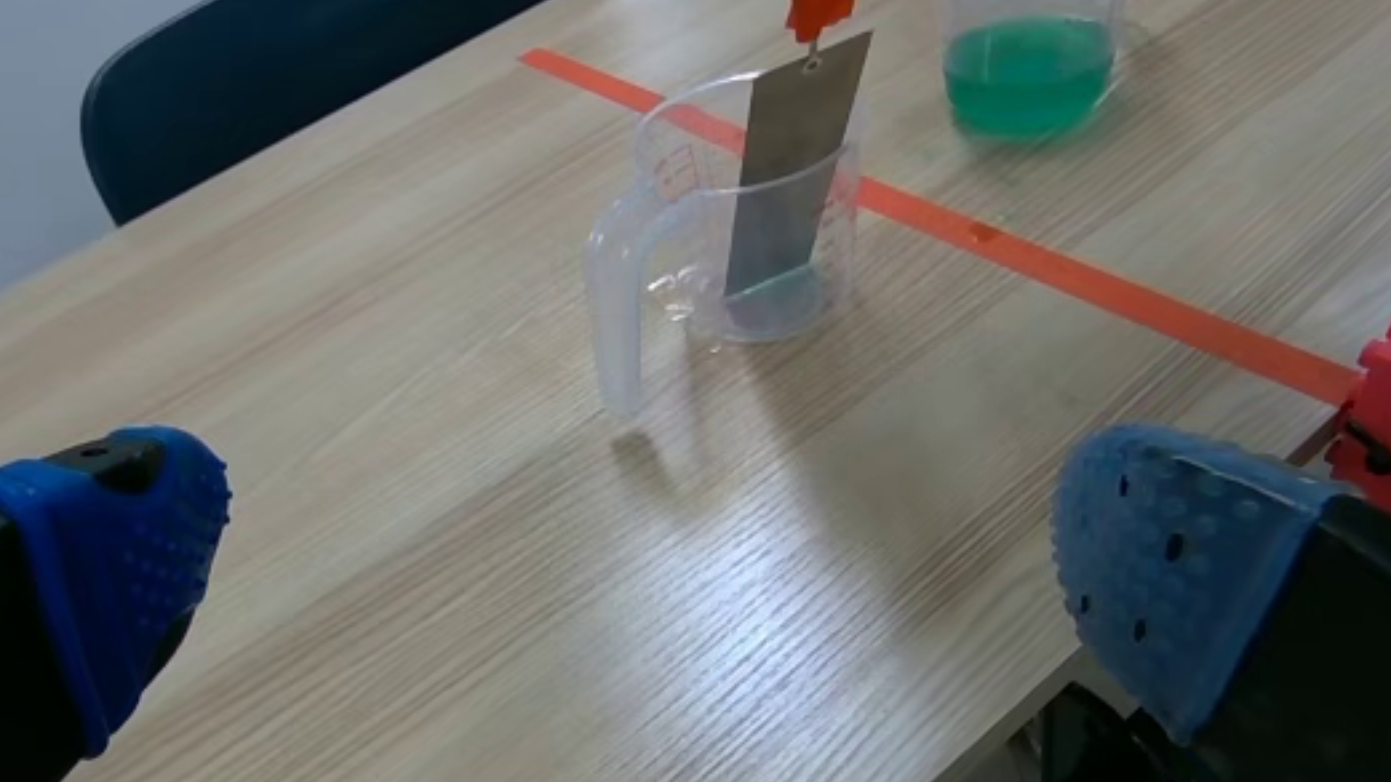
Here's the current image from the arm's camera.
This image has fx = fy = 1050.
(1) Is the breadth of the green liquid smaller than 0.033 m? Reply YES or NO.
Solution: NO
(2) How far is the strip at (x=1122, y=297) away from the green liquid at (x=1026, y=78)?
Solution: The segment joining the strip at (x=1122, y=297) and the green liquid at (x=1026, y=78) has a length of 0.132 m.
